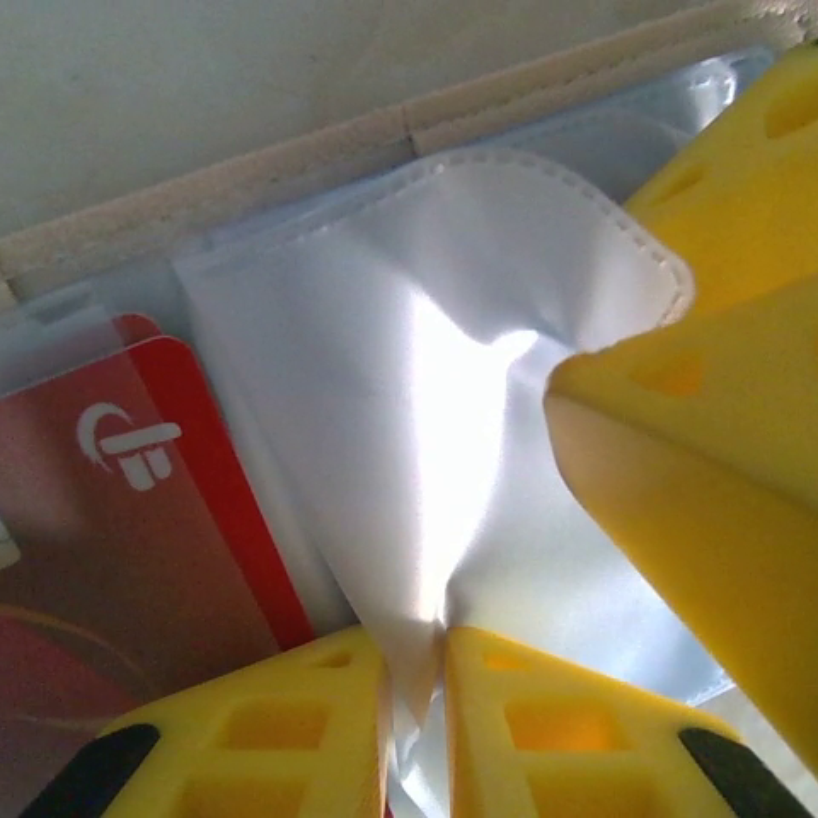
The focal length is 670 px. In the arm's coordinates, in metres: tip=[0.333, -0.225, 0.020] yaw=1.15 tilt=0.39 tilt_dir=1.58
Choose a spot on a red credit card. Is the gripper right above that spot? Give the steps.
Red credit card: at (79, 566)
Spot straight below the gripper: (417, 659)
Offset right in the image ≈ -0.040 m
Offset up in the image ≈ 0.023 m
Image right, in the arm's axes = (cos(yaw), sin(yaw)) = (cos(1.15), sin(1.15)) = (0.408, 0.913)
Image up, in the arm's axes = (-sin(yaw), cos(yaw)) = (-0.913, 0.408)
Move = offset right × image right + offset up × image up = -0.040 × (0.408, 0.913) + 0.023 × (-0.913, 0.408) = (-0.037, -0.027) m
Target = tip + move = (0.333, -0.225) + (-0.037, -0.027) = (0.296, -0.252) m
Distance to move = √((-0.037)² + (-0.027)²) = 0.046 m
Lined up (within 0.02 m)? 0.046 ≥ 0.02, so no
